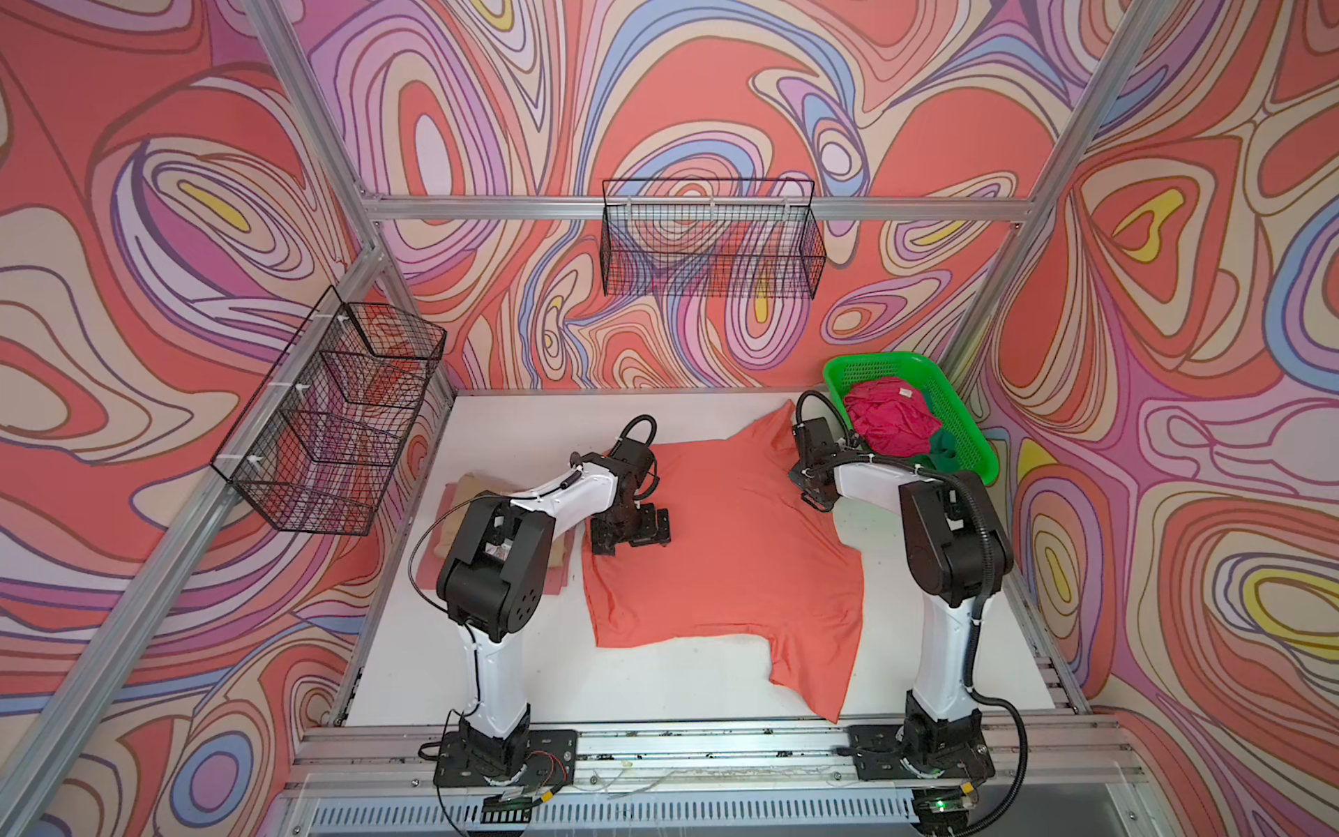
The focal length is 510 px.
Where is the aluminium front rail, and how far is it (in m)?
(1027, 752), 0.704 m
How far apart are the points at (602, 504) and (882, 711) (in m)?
0.546
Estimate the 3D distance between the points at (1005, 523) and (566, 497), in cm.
91.5
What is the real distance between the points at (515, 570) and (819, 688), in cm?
55.2
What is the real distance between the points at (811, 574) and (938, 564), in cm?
40.1
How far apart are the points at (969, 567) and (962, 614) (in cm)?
6.5
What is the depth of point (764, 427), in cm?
113.3
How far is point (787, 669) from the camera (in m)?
0.811
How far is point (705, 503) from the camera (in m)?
1.028
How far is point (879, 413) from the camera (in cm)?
109.4
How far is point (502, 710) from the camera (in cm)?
60.9
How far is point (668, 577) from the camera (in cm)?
92.6
